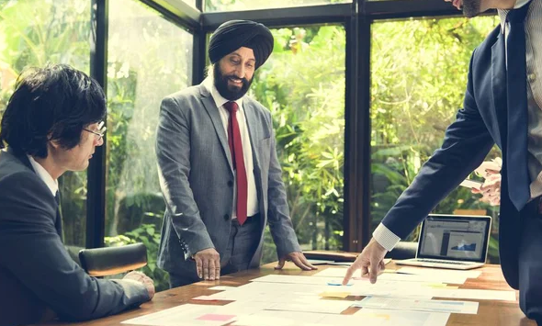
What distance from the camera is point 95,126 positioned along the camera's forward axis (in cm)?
209

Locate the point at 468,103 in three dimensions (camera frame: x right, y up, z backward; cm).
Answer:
(61, 18, -220)

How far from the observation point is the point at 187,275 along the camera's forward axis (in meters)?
3.12

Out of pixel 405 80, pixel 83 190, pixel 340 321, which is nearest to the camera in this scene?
pixel 340 321

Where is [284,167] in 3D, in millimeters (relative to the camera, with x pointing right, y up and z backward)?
(102, -35, -5488)

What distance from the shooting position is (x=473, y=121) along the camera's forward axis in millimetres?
2208

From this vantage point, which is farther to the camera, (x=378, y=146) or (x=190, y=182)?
(x=378, y=146)

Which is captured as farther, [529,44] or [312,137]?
[312,137]

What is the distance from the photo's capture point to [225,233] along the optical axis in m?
3.15

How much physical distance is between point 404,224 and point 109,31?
2.79 meters

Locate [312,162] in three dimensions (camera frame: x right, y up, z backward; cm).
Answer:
(32, 1, -540)

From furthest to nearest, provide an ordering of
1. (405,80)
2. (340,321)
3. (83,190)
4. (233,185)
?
(405,80)
(83,190)
(233,185)
(340,321)

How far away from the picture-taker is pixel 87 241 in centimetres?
426

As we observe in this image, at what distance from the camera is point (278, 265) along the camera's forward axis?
9.95 feet

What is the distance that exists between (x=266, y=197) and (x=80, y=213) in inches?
54.7

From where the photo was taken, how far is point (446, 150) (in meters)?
2.23

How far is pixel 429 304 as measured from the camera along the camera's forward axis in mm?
1965

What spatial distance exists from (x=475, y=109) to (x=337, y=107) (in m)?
3.17

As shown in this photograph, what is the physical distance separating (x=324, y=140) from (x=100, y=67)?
186cm

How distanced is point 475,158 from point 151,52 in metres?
3.17

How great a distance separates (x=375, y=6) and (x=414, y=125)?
0.91m

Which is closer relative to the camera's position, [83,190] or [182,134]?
[182,134]

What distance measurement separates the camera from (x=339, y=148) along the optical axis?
5.34 m
